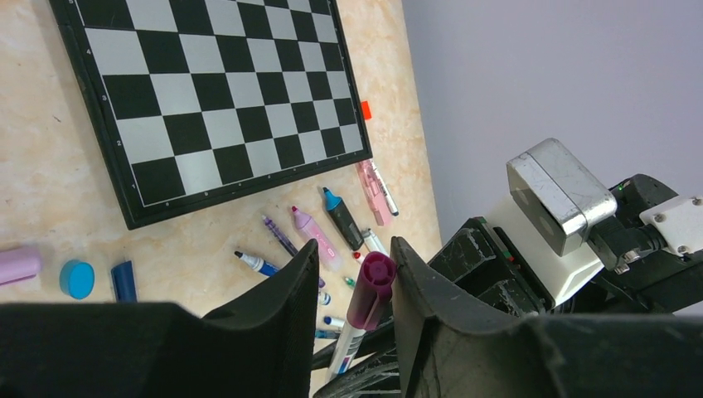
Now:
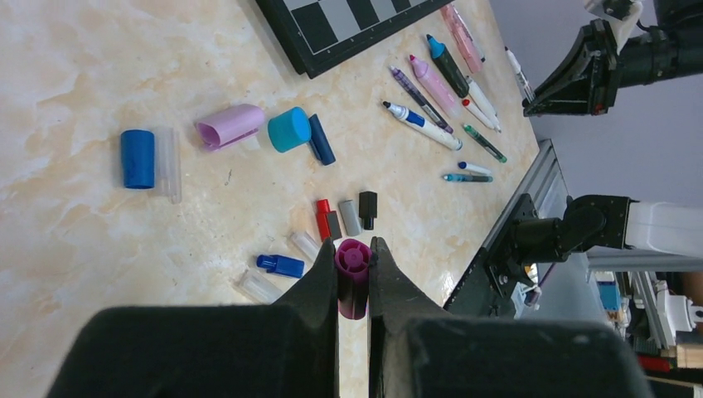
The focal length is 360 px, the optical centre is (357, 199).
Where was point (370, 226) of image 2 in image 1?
hidden
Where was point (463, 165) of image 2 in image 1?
[328, 320]
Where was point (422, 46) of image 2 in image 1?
[317, 196]
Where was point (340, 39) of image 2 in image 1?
[189, 192]
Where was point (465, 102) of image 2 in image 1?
[356, 255]
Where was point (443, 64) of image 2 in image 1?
[335, 217]
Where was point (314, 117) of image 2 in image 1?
[127, 264]
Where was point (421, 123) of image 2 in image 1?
hidden
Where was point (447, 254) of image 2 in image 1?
out of view
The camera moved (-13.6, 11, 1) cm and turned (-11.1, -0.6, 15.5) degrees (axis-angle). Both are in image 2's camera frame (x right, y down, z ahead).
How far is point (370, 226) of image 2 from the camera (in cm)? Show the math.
Same point in image 1: hidden, so can't triangulate
Depth: about 31.8 cm
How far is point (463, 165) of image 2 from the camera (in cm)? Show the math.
Same point in image 1: (328, 320)
Lens distortion: small
Without the rotation = (328, 320) rotated by (11.1, 0.6, -15.5) degrees = (356, 250)
Shift in x = 356 - 463 = -107 px
Pixels from centre = 356 - 357 = -1 px
Depth = (focal length * move right - pixels from centre * move ahead) / shift = (360 * (-13.6) - (-1) * 1) / (-107) = (-4896 - (-1)) / (-107) = -4895 / (-107) = 45.7 cm
